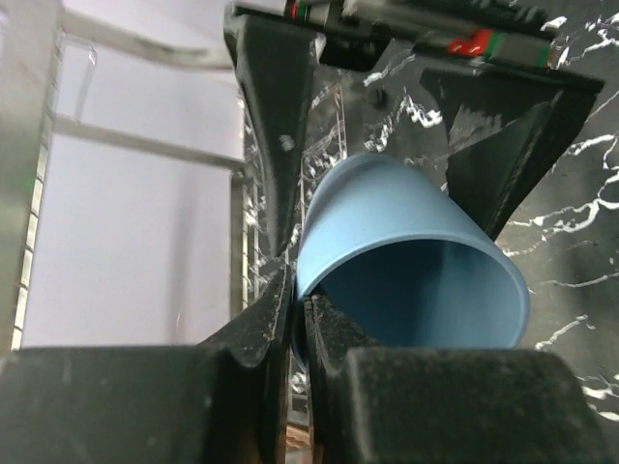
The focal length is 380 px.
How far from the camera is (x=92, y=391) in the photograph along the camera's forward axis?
0.03 m

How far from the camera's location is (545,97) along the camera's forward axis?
0.14 m

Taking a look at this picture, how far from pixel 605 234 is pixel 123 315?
637 mm

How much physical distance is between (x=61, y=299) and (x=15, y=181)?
40.5 centimetres

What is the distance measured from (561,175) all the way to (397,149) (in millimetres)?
181

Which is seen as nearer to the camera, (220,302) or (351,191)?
(351,191)

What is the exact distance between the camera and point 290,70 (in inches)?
4.65

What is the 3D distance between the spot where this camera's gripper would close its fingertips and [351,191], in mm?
41

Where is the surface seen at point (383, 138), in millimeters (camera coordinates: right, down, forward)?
(100, -118, 465)

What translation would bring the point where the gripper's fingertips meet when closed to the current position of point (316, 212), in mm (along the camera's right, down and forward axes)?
(8, -28, 7)

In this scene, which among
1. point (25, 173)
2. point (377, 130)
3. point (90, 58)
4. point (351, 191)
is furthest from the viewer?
point (90, 58)

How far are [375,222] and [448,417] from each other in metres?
0.09

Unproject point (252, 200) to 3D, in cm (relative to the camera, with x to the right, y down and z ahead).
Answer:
(-9.2, -6.3, 70.9)

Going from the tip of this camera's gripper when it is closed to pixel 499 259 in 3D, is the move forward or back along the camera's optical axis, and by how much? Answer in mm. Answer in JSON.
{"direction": "back", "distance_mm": 39}

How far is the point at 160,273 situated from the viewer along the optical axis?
67.0 centimetres

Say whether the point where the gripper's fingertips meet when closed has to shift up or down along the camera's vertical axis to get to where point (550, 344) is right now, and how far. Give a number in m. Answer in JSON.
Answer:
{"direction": "down", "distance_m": 0.066}

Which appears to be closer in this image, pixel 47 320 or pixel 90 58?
pixel 47 320

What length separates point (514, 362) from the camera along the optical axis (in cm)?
3.3

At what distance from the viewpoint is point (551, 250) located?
298 mm

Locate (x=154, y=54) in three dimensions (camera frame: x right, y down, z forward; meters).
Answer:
(-0.148, -0.180, 0.375)

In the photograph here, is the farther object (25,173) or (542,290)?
(542,290)

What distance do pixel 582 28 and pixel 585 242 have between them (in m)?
0.17

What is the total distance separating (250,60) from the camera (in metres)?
0.12

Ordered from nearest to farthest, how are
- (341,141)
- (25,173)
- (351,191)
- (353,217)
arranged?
(353,217) → (351,191) → (25,173) → (341,141)

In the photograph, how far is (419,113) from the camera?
0.42m

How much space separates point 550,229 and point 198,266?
1.878 feet

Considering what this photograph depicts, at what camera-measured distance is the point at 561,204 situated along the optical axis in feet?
0.97
